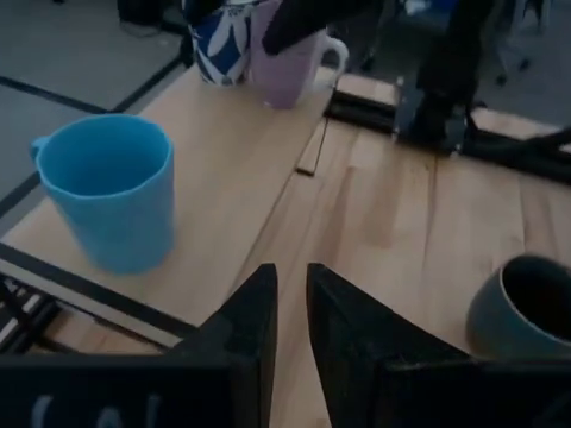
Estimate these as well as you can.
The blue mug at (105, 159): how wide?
Best guess: 7.9 centimeters.
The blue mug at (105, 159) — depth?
30.1 centimeters, roughly.
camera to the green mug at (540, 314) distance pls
Looks like 42.1 centimeters.
